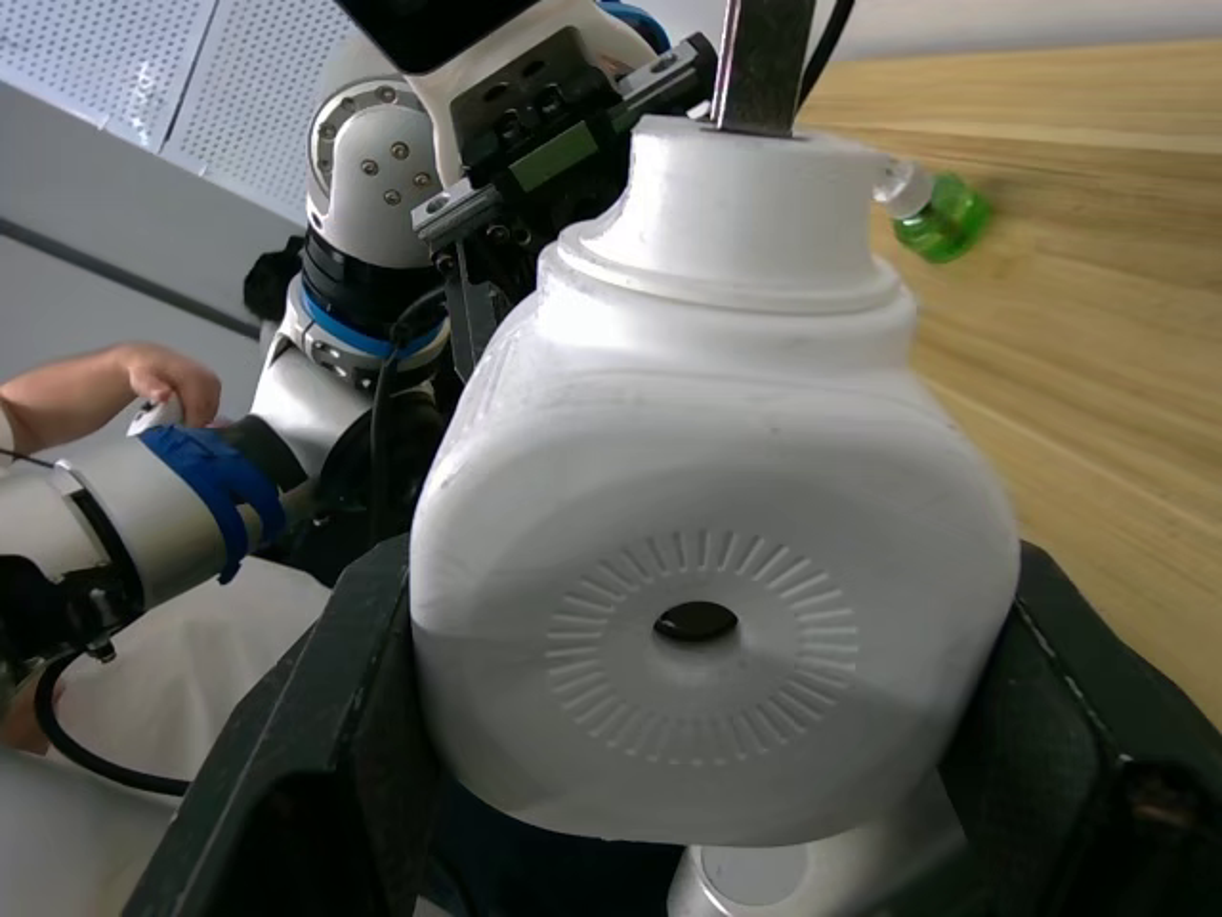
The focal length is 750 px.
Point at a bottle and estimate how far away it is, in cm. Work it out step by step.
Location: (715, 553)
Opposite edges: (440, 454), (1013, 521)
Span in pixels = √((1013 − 440)² + (521 − 454)²) = 577 px
True span ≈ 5.2 cm
Depth = focal length × true span ÷ span in pixels = 750 × 5.2 ÷ 577 = 6.8 cm
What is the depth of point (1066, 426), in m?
0.35
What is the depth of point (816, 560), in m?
0.07
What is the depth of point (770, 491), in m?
0.06
